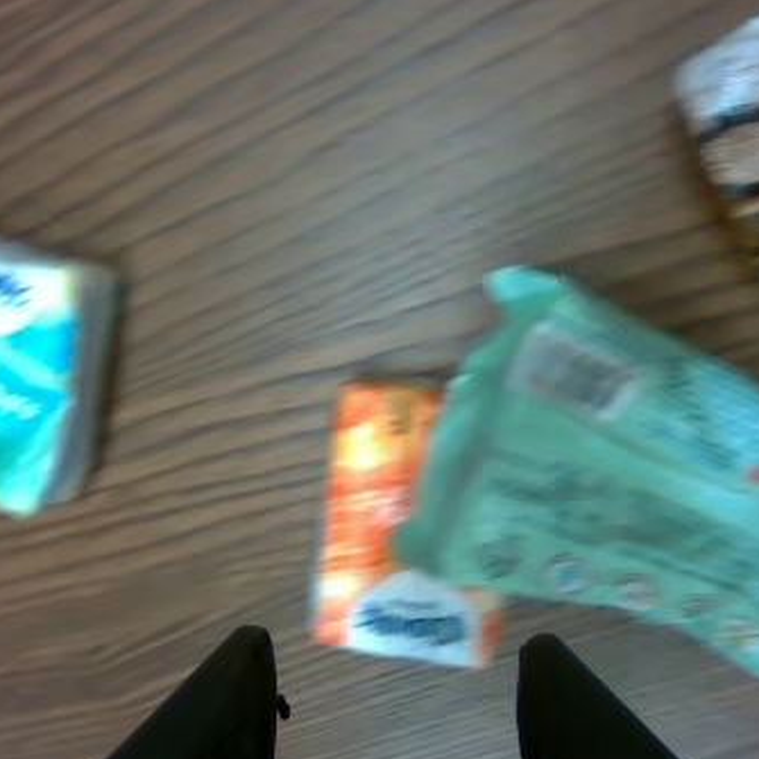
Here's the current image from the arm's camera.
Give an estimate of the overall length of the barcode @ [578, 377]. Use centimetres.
about 2.7 centimeters
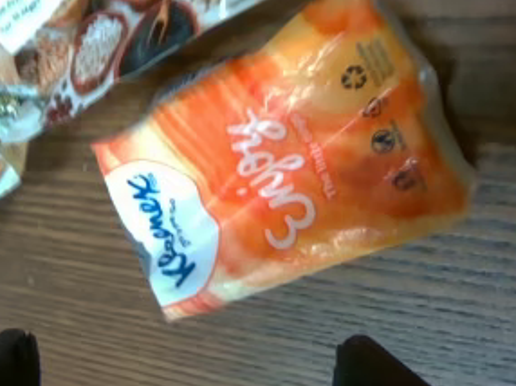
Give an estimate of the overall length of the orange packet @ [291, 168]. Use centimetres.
about 7.3 centimeters
